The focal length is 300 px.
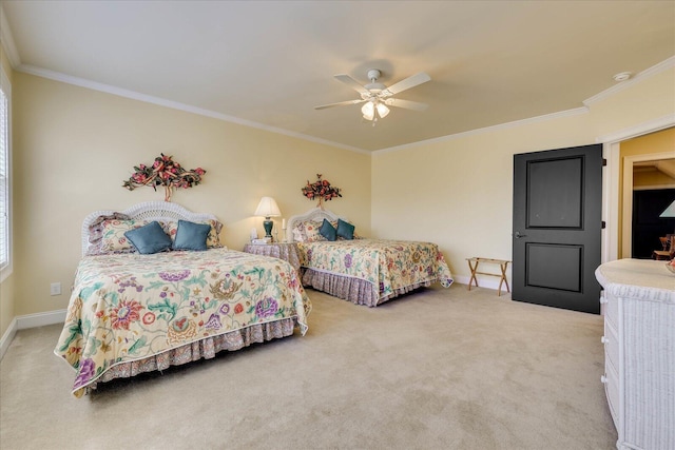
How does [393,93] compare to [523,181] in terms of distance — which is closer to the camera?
[393,93]

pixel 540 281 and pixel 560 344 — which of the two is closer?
pixel 560 344

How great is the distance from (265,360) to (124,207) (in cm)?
254

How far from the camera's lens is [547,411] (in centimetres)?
171

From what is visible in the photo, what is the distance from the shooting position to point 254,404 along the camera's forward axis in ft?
5.82

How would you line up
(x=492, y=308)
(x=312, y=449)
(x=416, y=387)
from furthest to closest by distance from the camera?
(x=492, y=308) → (x=416, y=387) → (x=312, y=449)

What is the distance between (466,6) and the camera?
2029mm

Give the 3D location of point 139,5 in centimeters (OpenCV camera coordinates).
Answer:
(-135, -150, 205)

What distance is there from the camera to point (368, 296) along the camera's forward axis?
12.3 feet

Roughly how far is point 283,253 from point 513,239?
3.16 meters

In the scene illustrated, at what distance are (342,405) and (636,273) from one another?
1.79m

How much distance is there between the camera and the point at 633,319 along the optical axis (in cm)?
135

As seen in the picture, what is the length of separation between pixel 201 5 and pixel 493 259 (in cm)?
460

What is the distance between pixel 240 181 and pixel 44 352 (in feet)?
9.12

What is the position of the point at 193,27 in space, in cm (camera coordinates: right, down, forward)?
(-110, -150, 228)

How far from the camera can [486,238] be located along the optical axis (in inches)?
187

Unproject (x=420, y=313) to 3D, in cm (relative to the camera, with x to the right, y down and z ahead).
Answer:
(96, 102, 347)

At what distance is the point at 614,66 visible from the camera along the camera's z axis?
2.82 m

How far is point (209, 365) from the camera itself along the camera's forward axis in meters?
2.26

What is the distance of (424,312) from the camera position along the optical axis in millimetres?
3506

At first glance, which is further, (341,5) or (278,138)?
(278,138)

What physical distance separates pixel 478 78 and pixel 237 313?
10.5 ft

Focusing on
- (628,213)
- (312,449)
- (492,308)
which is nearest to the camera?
(312,449)
